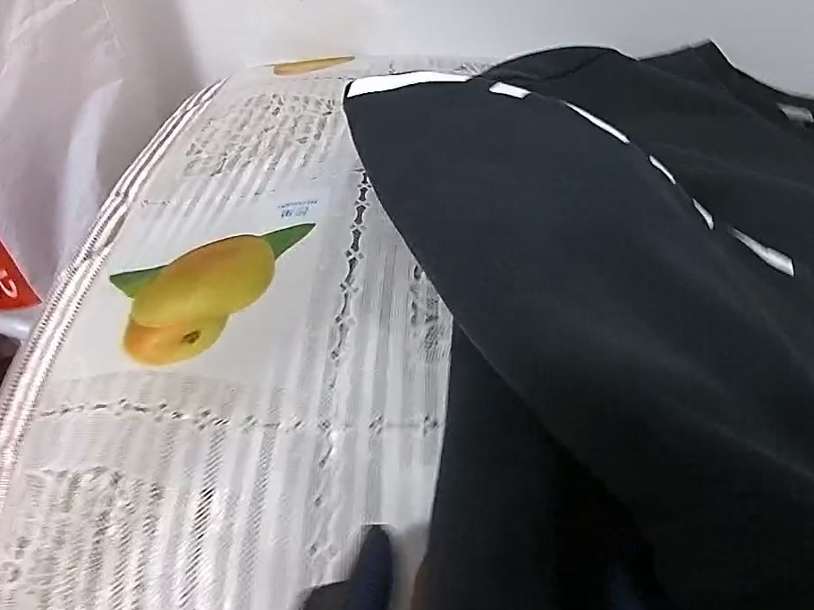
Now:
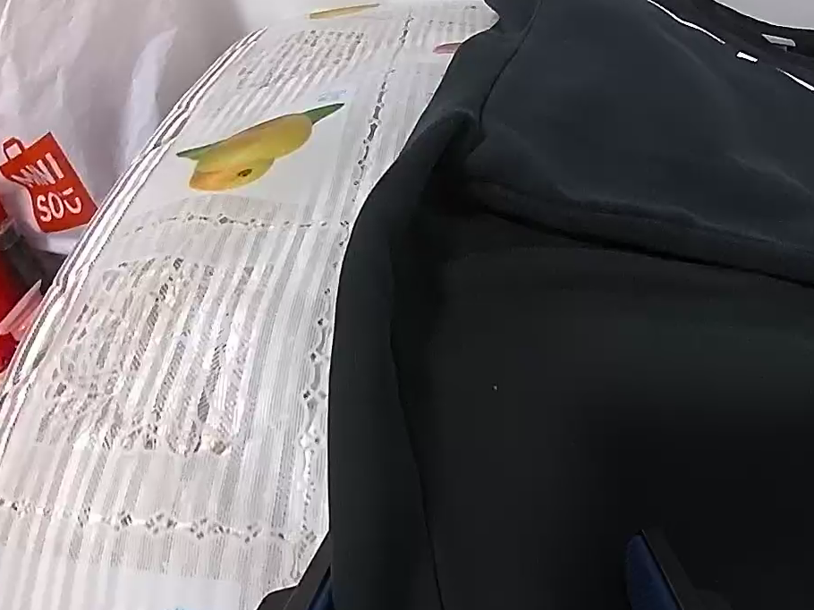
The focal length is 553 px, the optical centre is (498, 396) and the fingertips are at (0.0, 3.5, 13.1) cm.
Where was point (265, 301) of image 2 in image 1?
[234, 555]
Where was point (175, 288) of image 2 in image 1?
[118, 516]
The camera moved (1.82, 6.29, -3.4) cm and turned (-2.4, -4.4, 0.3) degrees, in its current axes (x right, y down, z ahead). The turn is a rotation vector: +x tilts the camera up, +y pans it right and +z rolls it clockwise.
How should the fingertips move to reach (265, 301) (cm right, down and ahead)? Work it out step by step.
Same point in image 1: (234, 555)
Lens distortion: too large to triangulate
Estimated depth ≈ 15.9 cm
Right of the camera ≈ -7.2 cm
Down from the camera ≈ -2.9 cm
Offset = (right, down, depth) − fingertips = (-7.2, -2.9, 15.9) − (0.0, 3.5, 13.1) = (-7.2, -6.4, 2.8) cm
Would the fingertips close on that exact spot? no
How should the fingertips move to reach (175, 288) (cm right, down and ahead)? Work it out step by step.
Same point in image 1: (118, 516)
Lens distortion: too large to triangulate
Estimated depth ≈ 16.3 cm
Right of the camera ≈ -11.0 cm
Down from the camera ≈ -3.7 cm
Offset = (right, down, depth) − fingertips = (-11.0, -3.7, 16.3) − (0.0, 3.5, 13.1) = (-11.0, -7.2, 3.2) cm
Would the fingertips close on that exact spot? no
